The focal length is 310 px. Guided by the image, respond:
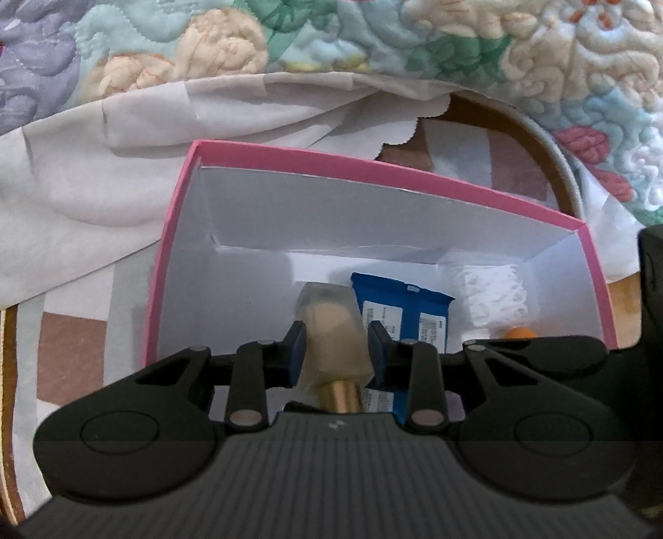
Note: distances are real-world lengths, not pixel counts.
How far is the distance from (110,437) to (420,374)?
7.9 cm

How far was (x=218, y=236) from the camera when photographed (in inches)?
7.78

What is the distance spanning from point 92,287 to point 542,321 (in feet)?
1.21

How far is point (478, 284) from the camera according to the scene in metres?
0.23

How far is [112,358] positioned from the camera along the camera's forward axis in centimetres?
16.1

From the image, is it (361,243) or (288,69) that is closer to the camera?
(288,69)

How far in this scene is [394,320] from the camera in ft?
0.69

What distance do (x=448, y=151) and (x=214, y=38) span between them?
0.22m

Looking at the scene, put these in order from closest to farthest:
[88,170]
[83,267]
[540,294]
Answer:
[88,170] → [83,267] → [540,294]

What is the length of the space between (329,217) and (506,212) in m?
0.12

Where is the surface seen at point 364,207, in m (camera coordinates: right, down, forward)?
(0.017, -0.027, 0.173)

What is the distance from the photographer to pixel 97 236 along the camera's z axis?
0.537 ft

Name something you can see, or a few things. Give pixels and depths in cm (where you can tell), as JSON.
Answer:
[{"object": "foundation bottle", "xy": [331, 331], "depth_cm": 15.3}, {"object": "pink-rimmed box", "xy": [375, 167], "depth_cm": 14.4}, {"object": "floral quilt", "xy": [373, 37], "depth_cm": 13.3}, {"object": "gold cap", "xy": [340, 395]}, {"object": "white sheet", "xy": [124, 165], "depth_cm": 15.1}]

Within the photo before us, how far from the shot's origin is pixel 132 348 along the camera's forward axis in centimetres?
16.9

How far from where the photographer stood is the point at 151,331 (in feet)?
0.28

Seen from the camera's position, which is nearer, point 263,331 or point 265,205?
point 265,205

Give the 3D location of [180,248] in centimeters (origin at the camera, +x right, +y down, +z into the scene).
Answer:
(-6.5, -0.3, 11.9)

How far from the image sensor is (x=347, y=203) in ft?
0.55
